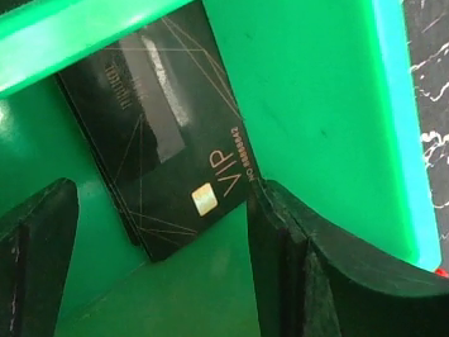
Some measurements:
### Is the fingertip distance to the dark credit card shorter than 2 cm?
No.

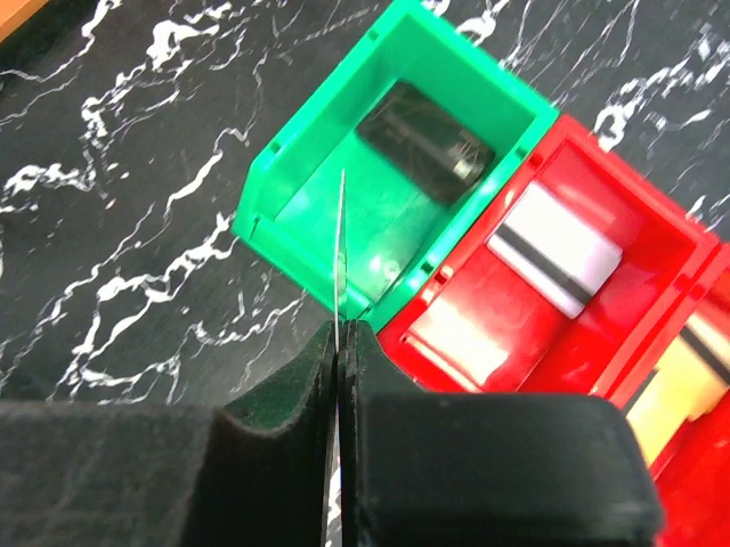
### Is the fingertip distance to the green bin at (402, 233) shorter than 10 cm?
No.

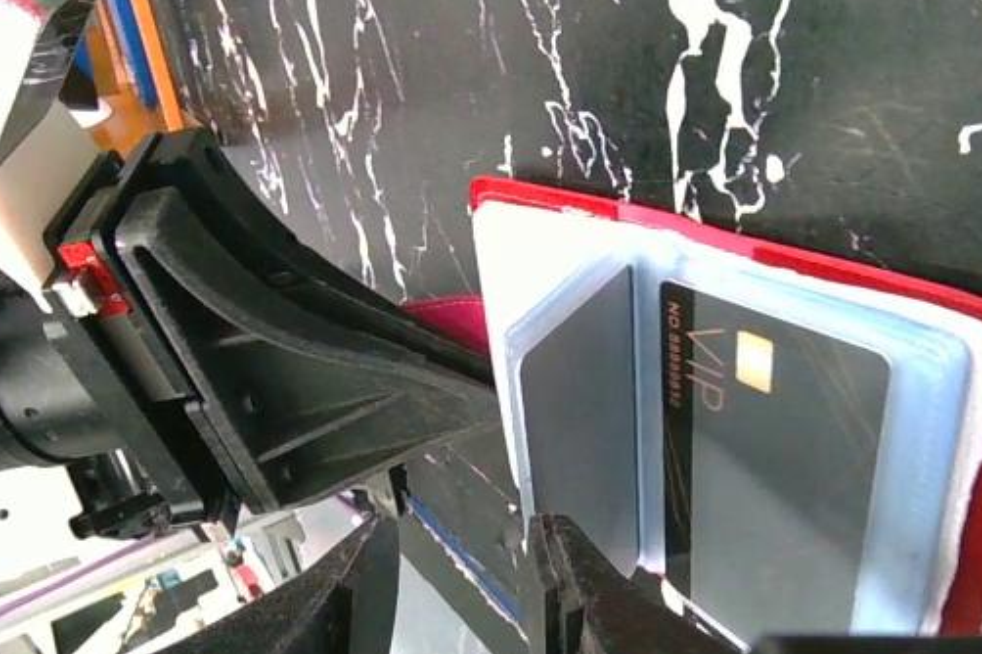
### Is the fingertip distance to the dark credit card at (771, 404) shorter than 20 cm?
Yes.

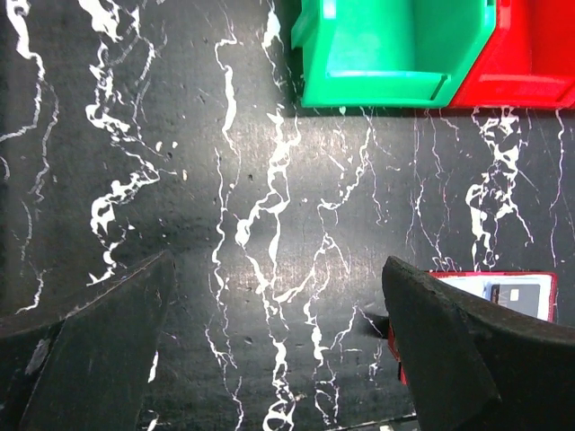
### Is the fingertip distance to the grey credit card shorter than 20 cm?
No.

